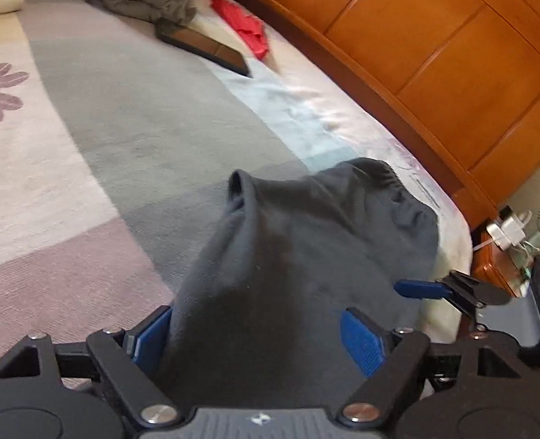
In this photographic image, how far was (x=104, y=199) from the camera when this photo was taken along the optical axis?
8.10 inches

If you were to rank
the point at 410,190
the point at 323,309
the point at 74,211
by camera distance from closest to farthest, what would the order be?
the point at 74,211 < the point at 323,309 < the point at 410,190

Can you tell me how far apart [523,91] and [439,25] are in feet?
0.863

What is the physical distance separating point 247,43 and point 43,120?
49.6 centimetres

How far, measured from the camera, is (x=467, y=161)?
0.728 metres

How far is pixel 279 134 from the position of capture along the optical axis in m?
0.414

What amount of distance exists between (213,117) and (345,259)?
0.197 meters

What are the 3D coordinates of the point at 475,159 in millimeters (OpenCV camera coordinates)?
(494, -147, 718)

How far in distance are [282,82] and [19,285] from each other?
0.537 meters

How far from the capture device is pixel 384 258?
1.197 ft

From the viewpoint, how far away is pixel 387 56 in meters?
0.765

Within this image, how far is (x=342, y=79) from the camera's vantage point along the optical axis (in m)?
0.820

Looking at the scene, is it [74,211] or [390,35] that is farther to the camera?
[390,35]

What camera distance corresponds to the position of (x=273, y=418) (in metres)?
0.055

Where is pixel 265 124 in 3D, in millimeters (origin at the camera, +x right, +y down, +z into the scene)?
(-5, -116, 411)

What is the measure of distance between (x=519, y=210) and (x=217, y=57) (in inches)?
31.36

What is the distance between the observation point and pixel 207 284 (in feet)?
0.593

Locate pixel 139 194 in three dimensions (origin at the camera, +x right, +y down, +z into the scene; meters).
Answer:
(-0.090, -0.018, 0.226)

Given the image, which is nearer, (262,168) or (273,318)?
(273,318)

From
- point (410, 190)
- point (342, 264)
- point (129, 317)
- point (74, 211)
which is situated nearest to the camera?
point (129, 317)

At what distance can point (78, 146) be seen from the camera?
220 millimetres

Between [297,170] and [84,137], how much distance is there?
225 mm
